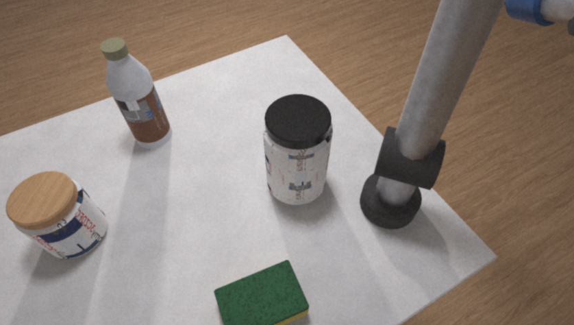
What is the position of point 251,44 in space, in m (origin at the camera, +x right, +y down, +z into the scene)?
(-0.169, -0.556, 1.725)

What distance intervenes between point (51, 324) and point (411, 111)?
0.470 meters

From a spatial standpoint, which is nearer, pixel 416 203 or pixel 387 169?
pixel 387 169

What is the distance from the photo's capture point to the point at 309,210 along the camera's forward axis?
1.686 ft

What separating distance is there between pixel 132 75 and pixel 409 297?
1.468 feet

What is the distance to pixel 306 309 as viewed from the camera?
410mm

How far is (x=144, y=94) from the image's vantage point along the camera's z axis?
19.68 inches

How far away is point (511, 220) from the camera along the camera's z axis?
1.183 metres

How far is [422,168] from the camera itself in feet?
1.303

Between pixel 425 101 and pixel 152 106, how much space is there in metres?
0.368

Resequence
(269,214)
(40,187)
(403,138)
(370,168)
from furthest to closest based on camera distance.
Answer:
(370,168) → (269,214) → (40,187) → (403,138)

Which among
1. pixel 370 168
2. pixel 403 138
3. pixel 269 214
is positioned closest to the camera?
pixel 403 138

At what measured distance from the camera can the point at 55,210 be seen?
40.7 centimetres

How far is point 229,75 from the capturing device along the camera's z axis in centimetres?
68.1

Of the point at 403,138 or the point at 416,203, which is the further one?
the point at 416,203

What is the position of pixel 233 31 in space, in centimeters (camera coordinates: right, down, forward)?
(-25.8, -63.5, 178.2)

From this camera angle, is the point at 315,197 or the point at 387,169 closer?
the point at 387,169

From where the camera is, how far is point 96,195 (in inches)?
20.86

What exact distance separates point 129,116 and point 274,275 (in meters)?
0.302

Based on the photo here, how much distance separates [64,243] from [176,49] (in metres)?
1.436

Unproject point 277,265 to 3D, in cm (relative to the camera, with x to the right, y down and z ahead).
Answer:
(-1.2, 12.3, 43.7)

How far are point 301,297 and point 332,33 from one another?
1572 millimetres

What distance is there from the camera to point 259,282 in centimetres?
42.6
